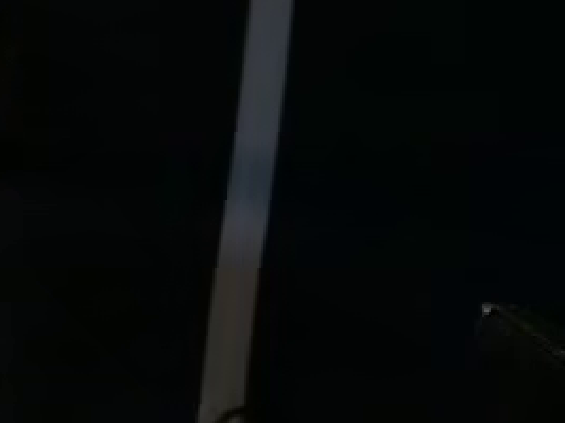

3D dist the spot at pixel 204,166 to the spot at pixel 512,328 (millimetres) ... 546
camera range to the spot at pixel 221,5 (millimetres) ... 669
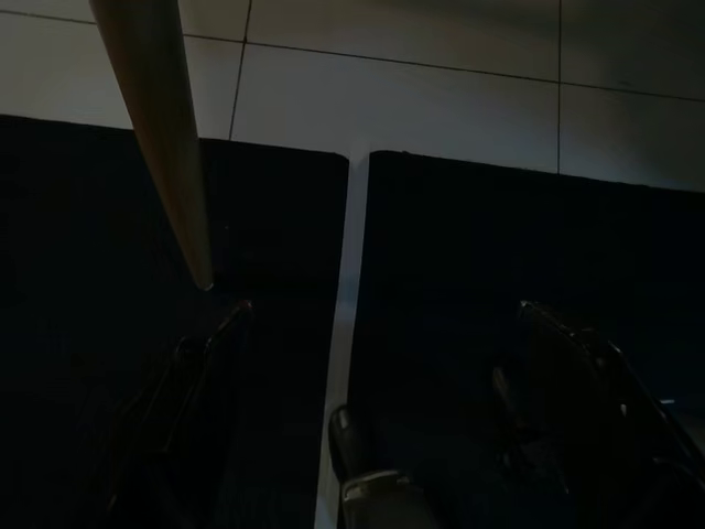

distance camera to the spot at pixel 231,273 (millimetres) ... 659
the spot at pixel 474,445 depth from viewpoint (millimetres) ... 644
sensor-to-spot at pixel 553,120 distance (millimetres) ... 821
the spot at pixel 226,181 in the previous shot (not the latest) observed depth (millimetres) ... 644
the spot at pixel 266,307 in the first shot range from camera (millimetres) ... 631
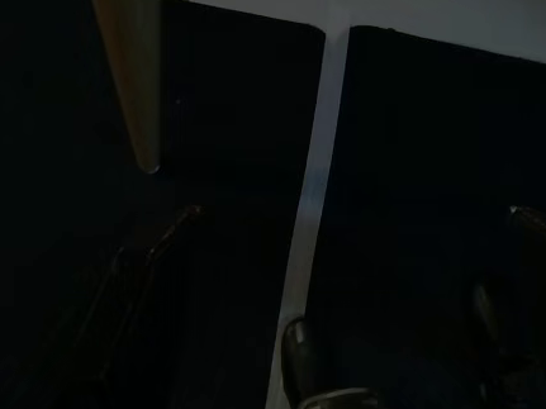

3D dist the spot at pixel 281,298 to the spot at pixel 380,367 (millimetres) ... 148
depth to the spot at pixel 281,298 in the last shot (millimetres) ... 650
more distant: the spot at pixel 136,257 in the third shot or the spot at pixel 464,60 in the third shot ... spot at pixel 464,60 in the third shot
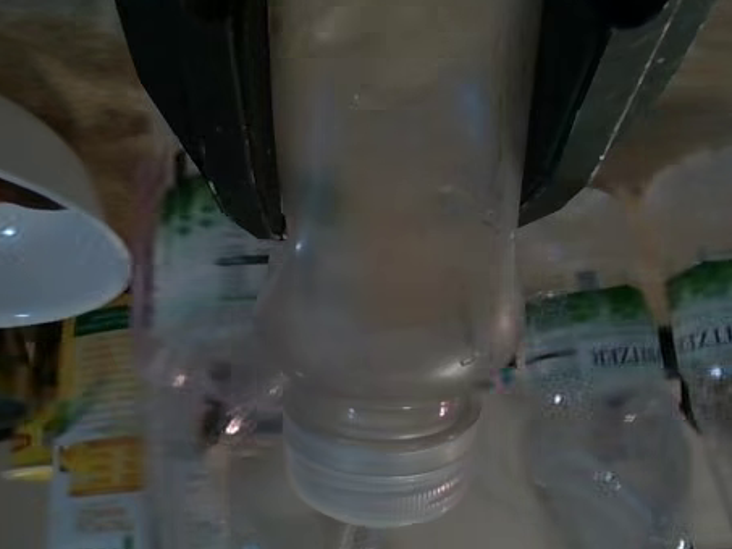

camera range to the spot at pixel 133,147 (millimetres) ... 255
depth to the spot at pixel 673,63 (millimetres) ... 69
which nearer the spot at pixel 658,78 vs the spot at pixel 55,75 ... spot at pixel 658,78
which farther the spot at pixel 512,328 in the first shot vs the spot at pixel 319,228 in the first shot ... spot at pixel 319,228 in the first shot
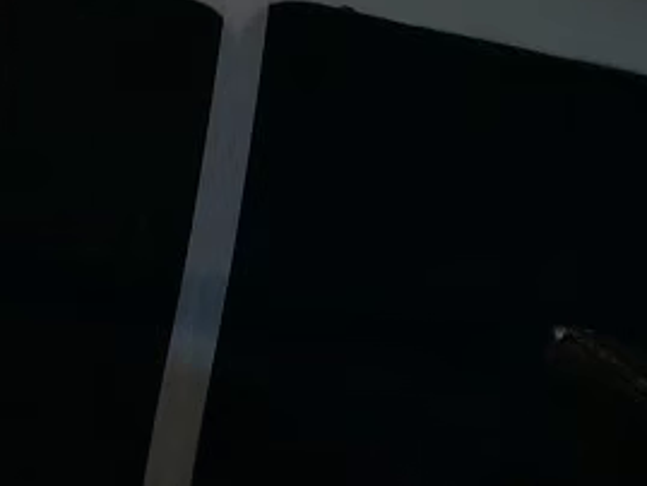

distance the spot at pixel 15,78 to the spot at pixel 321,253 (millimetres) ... 247
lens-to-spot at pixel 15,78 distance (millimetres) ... 666
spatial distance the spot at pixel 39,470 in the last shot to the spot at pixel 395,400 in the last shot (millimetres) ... 244
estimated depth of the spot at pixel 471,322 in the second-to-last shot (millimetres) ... 89
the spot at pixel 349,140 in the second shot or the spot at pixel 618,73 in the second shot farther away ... spot at pixel 618,73 in the second shot
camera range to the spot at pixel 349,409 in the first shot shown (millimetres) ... 622
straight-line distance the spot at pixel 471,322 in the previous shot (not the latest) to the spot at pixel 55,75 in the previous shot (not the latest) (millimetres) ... 189
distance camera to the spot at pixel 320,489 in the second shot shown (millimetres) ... 612
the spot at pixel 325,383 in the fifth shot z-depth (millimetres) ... 675
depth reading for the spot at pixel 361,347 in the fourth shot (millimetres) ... 89
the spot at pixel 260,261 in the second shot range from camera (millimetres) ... 669
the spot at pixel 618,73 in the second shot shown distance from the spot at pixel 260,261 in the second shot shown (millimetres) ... 761
